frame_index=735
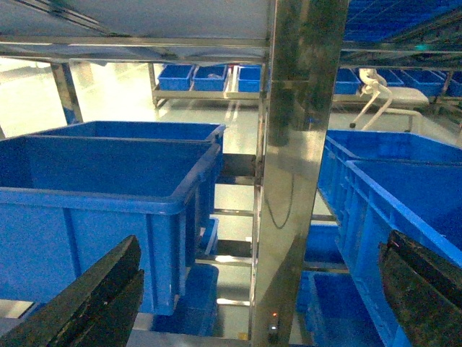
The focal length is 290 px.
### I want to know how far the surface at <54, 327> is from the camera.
64 millimetres

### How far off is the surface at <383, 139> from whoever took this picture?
973 millimetres

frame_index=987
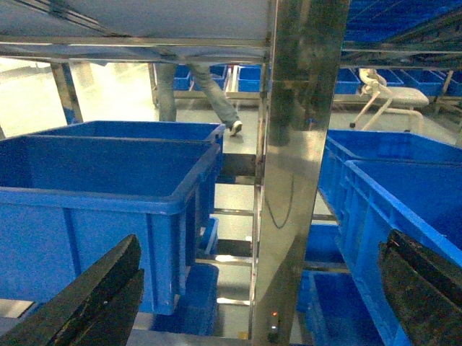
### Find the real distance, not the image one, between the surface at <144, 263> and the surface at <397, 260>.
323 millimetres

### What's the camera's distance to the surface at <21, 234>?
361 millimetres

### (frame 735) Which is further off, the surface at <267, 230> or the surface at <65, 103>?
the surface at <65, 103>

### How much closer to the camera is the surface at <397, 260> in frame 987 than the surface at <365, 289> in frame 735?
345 millimetres

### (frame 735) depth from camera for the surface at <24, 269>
382 millimetres

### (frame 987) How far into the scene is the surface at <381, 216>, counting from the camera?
376 millimetres

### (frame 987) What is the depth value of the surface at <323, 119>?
180 millimetres

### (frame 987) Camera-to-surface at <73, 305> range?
69 millimetres

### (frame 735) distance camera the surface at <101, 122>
1022 millimetres

